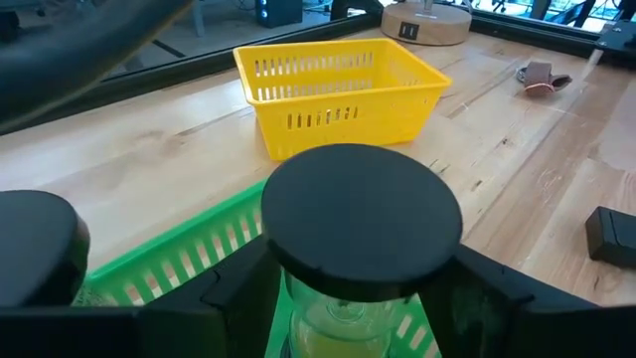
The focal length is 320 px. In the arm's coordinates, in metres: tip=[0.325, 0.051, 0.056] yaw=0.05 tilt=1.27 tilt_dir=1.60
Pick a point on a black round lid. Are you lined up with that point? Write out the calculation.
Black round lid: pixel (363, 214)
Going straight down, the gripper lands at: (349, 238)
Offset right in the image ~ -0.002 m
Offset up in the image ~ -0.021 m (measured in the arm's xy plane; from this camera angle, the point appears above the landing spot)
Image right, in the arm's axes = (cos(yaw), sin(yaw)) = (cos(0.05), sin(0.05)) = (0.999, 0.050)
Image up, in the arm's axes = (-sin(yaw), cos(yaw)) = (-0.050, 0.999)
Move = offset right * image right + offset up * image up = -0.002 * (0.999, 0.050) + (-0.021) * (-0.050, 0.999) = (-0.001, -0.021) m
Target = tip + move = (0.325, 0.051) + (-0.001, -0.021) = (0.324, 0.030) m
Length of the move = sqrt((-0.001)**2 + (-0.021)**2) = 0.021 m
Lined up (within 0.02 m)? 0.021 >= 0.02, so no
